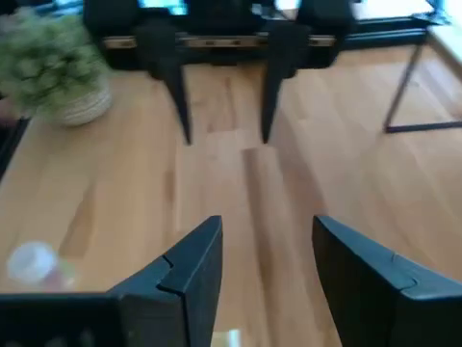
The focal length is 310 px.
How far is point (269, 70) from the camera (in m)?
0.23
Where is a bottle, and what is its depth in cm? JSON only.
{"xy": [37, 268], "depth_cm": 26.6}
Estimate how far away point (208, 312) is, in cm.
8.0
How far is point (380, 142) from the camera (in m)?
0.42
